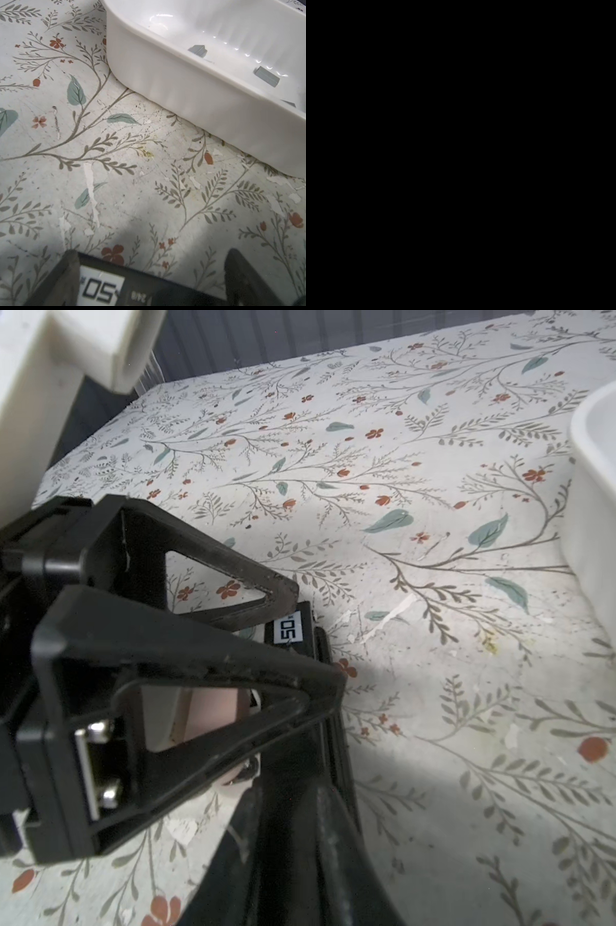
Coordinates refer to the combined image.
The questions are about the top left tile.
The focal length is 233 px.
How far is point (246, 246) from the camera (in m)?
0.160
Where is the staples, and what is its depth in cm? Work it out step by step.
Location: (266, 77)
Opposite edges: (256, 69), (278, 83)
Span in pixels = sqrt((278 - 256)^2 + (83 - 69)^2) = 26 px
Actual span: about 2.9 cm
Depth = focal length * actual span / span in pixels = 233 * 2.9 / 26 = 26.0 cm
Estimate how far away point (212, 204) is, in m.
0.171
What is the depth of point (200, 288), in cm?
13.8
